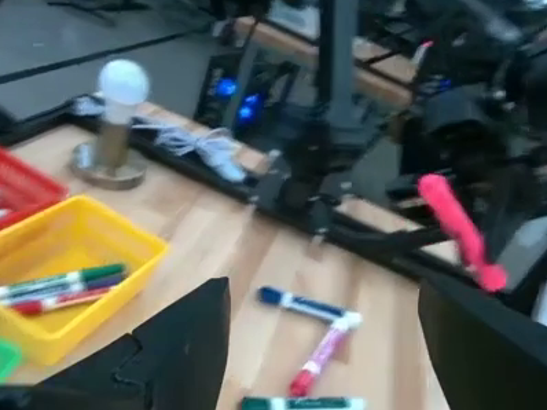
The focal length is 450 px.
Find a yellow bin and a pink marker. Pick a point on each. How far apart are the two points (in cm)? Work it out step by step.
Yellow bin: at (76, 237), depth: about 45.9 cm
Pink marker: at (345, 322), depth: about 50.6 cm
Difference in the image plane: about 30.1 cm
Depth difference = 50.6 - 45.9 = 4.7 cm
Straight-line distance = sqrt(difference in the image plane^2 + depth difference^2) = sqrt(30.1^2 + 4.7^2) = 30.5 cm
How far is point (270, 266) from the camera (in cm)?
56.6
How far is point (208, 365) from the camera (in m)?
0.085
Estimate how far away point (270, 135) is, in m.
2.581
